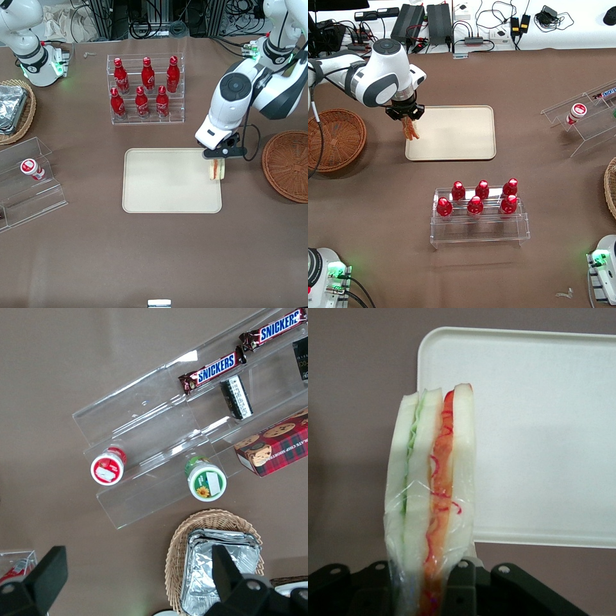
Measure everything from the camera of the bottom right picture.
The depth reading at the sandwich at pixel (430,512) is 5 inches.
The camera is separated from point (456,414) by 6 inches.
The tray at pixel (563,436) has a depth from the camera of 13 inches.
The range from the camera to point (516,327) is 12 inches.
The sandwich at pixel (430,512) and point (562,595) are 13 inches apart.
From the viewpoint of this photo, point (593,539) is 13 inches away.
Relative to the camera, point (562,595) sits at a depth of 14 inches.
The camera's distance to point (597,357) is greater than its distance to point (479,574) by 8 inches.
